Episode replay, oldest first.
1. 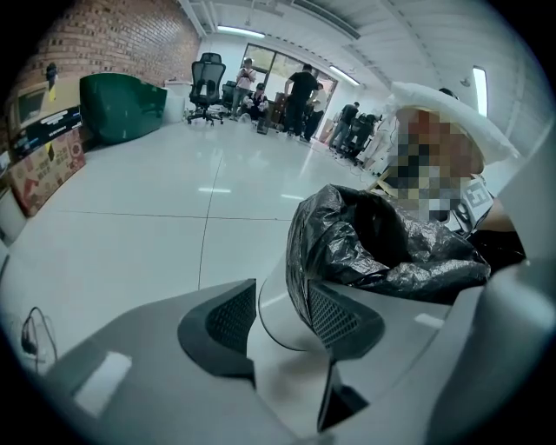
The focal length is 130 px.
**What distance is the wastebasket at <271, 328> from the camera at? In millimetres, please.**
approx. 263 millimetres

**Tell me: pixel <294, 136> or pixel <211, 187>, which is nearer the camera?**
pixel <211, 187>

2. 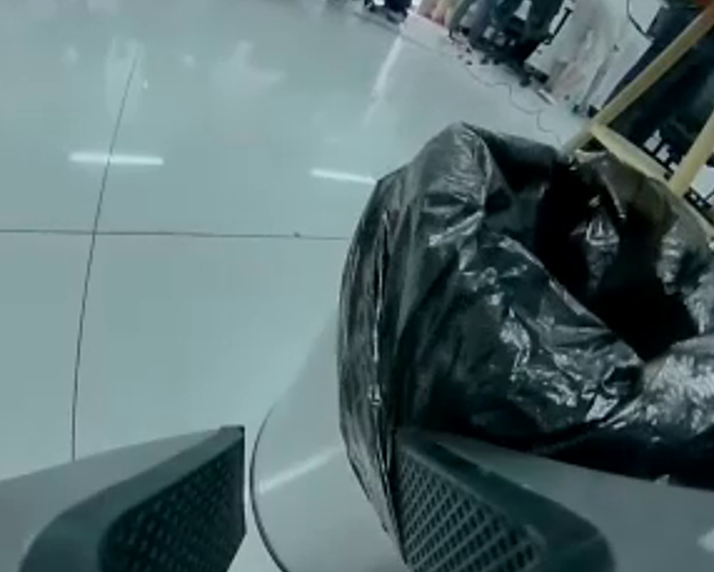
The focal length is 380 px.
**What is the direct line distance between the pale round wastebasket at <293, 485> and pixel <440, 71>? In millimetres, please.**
approx. 2121 millimetres

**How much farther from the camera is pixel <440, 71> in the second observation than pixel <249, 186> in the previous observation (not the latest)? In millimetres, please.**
1171 millimetres

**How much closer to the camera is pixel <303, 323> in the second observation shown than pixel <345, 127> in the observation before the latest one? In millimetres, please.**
2419 millimetres

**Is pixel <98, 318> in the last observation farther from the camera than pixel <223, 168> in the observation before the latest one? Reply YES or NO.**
NO

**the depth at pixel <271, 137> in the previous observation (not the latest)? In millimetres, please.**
approx. 2089 millimetres

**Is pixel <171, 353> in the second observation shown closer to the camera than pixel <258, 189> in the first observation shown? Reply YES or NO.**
YES

